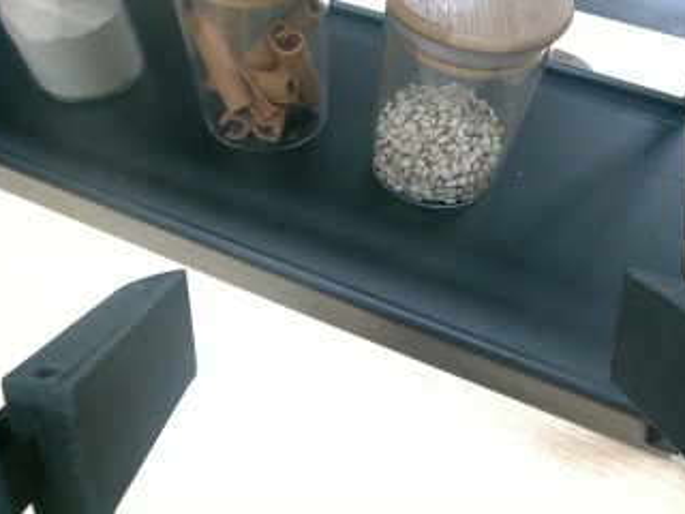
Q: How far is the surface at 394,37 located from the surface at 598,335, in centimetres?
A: 14.0
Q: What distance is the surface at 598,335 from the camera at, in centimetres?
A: 18.3
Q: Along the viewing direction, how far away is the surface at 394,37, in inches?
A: 6.5
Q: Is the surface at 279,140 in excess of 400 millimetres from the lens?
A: no
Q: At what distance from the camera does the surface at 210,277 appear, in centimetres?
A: 20.9
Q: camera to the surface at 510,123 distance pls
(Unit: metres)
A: 0.185
